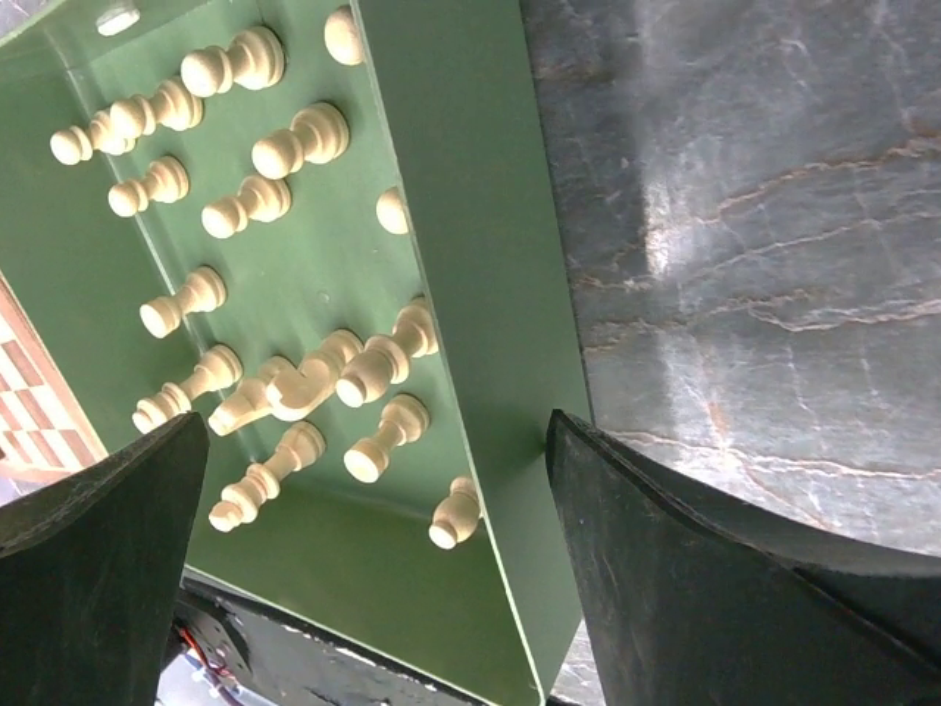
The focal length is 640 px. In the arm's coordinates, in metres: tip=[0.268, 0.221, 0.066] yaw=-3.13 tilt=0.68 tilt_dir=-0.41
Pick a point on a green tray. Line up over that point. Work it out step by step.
Green tray: at (469, 609)
Going straight down, the gripper lands at: (482, 328)
Offset right in the picture ≈ 0.022 m (as if seen from straight overhead; perspective puts the point's pixel left of the landing spot)
Offset up in the picture ≈ -0.080 m
Picture right, in the arm's axes = (cos(yaw), sin(yaw)) = (cos(-3.13), sin(-3.13)) = (-1.000, -0.012)
Picture up, in the arm's axes = (-sin(yaw), cos(yaw)) = (0.012, -1.000)
Move = offset right * picture right + offset up * picture up = 0.022 * (-1.000, -0.012) + (-0.080) * (0.012, -1.000) = (-0.023, 0.080) m
Goal = tip + move = (0.268, 0.221) + (-0.023, 0.080) = (0.245, 0.301) m
Distance to move = sqrt((-0.023)^2 + 0.080^2) = 0.083 m
Lined up already (within 0.02 m)? 0.083 >= 0.02, so no
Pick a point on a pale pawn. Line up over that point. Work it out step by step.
Pale pawn: at (200, 294)
Going straight down, the gripper lands at: (482, 328)
Offset right in the picture ≈ -0.110 m
Offset up in the picture ≈ -0.020 m (as if seen from straight overhead; perspective puts the point's pixel above the landing spot)
Picture right, in the arm's axes = (cos(yaw), sin(yaw)) = (cos(-3.13), sin(-3.13)) = (-1.000, -0.012)
Picture up, in the arm's axes = (-sin(yaw), cos(yaw)) = (0.012, -1.000)
Move = offset right * picture right + offset up * picture up = -0.110 * (-1.000, -0.012) + (-0.020) * (0.012, -1.000) = (0.110, 0.021) m
Goal = tip + move = (0.268, 0.221) + (0.110, 0.021) = (0.378, 0.242) m
Distance to move = sqrt(0.110^2 + 0.021^2) = 0.112 m
Lined up already (within 0.02 m)? 0.112 >= 0.02, so no
